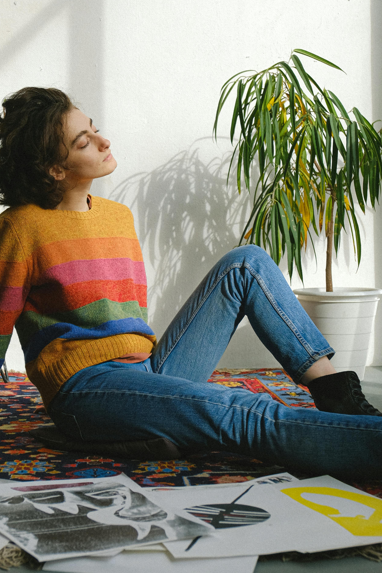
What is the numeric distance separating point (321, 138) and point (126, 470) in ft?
4.65

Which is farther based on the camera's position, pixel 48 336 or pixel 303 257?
pixel 303 257

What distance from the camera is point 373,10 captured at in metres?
2.71

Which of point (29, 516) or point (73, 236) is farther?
point (73, 236)

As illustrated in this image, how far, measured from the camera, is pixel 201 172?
104 inches

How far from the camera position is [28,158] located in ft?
4.64

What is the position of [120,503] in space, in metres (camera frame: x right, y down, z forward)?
(-0.10, 0.32, 1.04)

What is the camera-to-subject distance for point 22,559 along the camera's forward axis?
0.90 metres

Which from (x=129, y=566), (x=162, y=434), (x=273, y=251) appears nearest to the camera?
(x=129, y=566)

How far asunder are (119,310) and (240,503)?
0.52 meters

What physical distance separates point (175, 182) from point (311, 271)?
63 cm

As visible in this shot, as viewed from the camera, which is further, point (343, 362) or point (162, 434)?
point (343, 362)

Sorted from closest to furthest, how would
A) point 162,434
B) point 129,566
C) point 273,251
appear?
point 129,566 < point 162,434 < point 273,251

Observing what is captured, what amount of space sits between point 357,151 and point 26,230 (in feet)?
4.31

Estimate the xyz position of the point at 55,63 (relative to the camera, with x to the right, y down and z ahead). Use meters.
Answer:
(-0.51, -0.84, 2.55)

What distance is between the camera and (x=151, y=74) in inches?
103

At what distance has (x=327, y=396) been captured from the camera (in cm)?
130

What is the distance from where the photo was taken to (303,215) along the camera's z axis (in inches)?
99.8

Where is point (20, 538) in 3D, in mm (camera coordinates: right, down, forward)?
(-223, 329, 927)

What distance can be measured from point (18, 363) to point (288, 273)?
3.50 ft

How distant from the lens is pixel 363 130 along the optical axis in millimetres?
2357

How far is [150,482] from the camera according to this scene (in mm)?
1204

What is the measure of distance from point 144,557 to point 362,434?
403 millimetres
